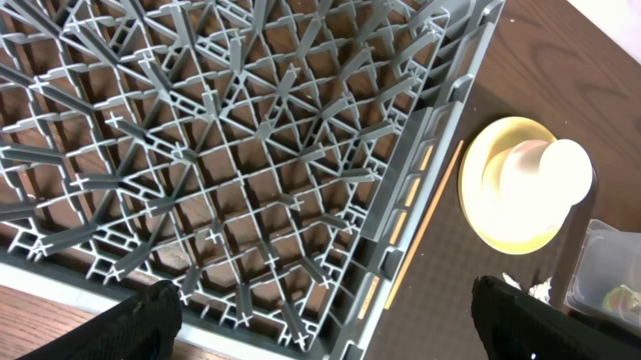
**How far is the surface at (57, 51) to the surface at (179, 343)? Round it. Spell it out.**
thirty-two centimetres

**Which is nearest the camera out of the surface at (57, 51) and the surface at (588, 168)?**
the surface at (57, 51)

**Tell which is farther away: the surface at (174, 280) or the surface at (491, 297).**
the surface at (174, 280)

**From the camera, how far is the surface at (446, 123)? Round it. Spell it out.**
thirty-three centimetres

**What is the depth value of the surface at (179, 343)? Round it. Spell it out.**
thirty-four centimetres

